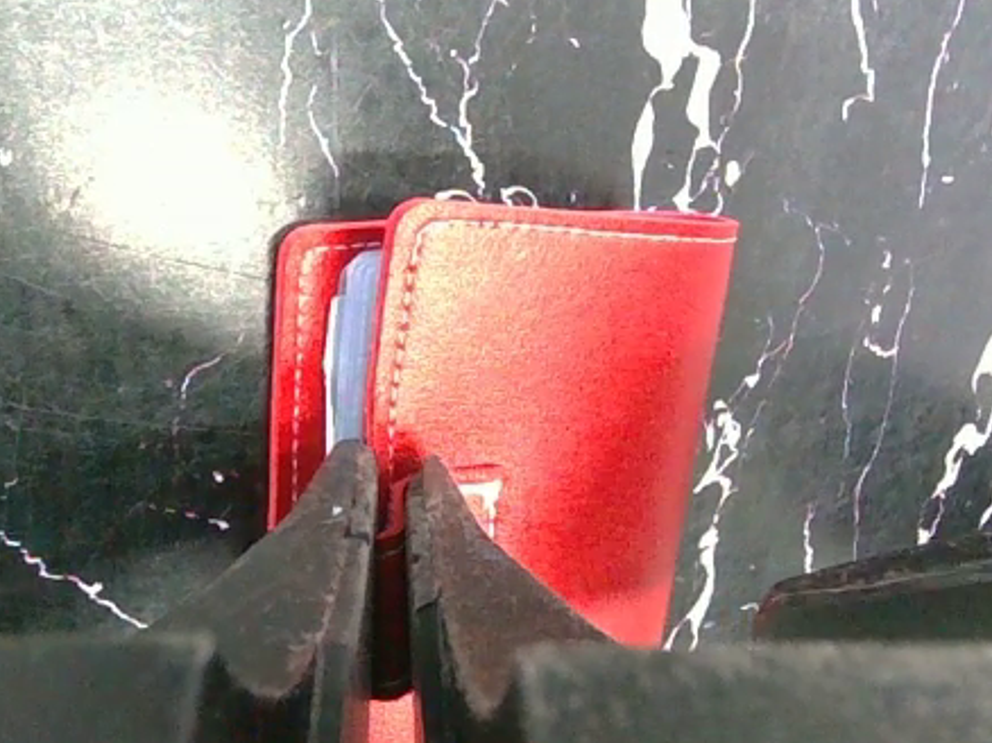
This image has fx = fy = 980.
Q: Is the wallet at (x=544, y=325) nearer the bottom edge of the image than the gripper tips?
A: No.
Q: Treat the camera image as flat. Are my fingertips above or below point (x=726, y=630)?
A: In the camera image, the fingertips are above point (x=726, y=630).
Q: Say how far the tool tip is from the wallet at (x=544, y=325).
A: 3.2 centimeters, roughly.
